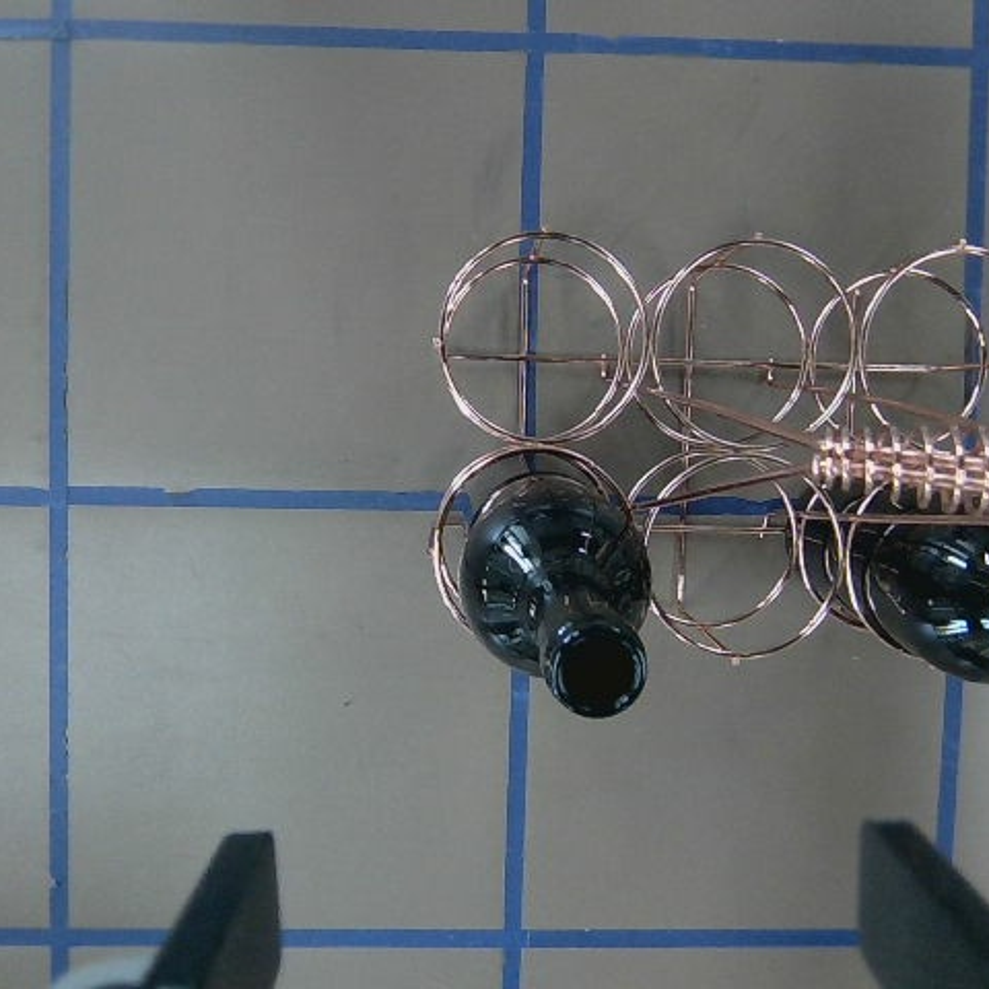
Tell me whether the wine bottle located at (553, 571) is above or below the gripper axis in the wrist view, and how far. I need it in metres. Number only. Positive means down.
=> -0.013
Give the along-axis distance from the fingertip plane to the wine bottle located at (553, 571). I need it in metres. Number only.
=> 0.167
